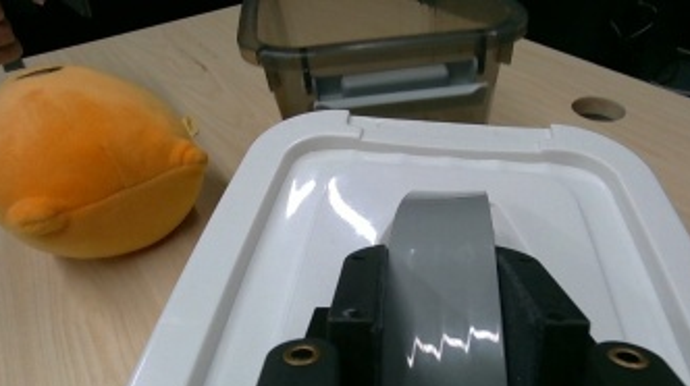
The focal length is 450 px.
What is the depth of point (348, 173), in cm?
18.2
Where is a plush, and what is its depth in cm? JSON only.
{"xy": [88, 160], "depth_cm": 25.3}
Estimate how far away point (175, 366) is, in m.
0.096
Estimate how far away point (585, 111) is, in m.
0.431
